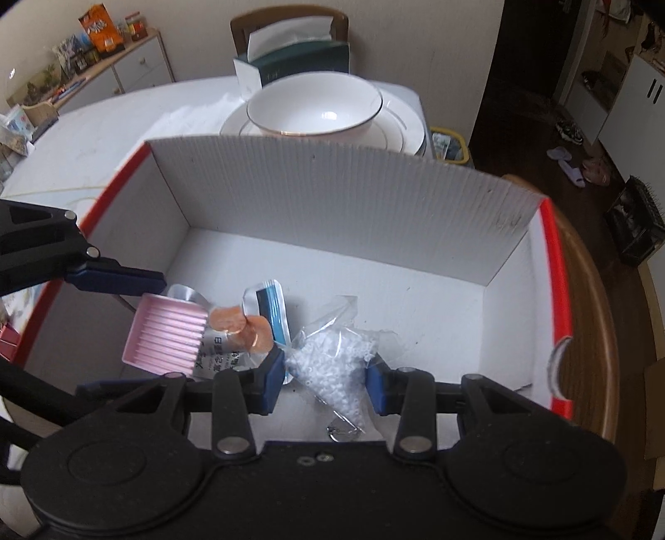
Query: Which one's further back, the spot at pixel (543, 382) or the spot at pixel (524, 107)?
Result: the spot at pixel (524, 107)
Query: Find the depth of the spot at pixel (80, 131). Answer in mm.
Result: 453 mm
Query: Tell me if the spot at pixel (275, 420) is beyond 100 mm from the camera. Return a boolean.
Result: true
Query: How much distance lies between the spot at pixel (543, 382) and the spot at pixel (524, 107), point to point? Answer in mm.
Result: 2599 mm
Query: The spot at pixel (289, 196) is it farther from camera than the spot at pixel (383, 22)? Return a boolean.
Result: false
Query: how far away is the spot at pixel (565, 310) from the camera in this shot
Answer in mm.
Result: 111 mm
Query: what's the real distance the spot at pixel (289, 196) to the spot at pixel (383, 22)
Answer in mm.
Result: 1019 mm
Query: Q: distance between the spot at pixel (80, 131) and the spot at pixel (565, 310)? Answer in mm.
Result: 806 mm
